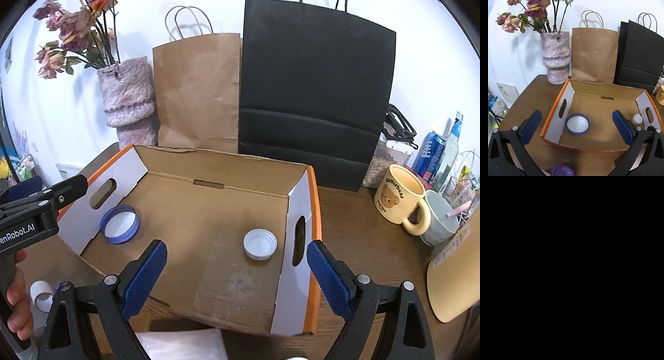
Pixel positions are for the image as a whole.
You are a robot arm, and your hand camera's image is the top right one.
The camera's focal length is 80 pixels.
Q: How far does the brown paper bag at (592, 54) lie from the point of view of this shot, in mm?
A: 326 millimetres
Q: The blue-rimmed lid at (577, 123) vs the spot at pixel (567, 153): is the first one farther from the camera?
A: yes
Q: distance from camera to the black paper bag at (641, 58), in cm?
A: 24.7 centimetres
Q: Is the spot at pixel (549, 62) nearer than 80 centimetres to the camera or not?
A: yes
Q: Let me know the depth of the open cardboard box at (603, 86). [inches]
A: 11.6 inches
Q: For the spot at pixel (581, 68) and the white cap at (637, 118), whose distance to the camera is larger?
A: the spot at pixel (581, 68)
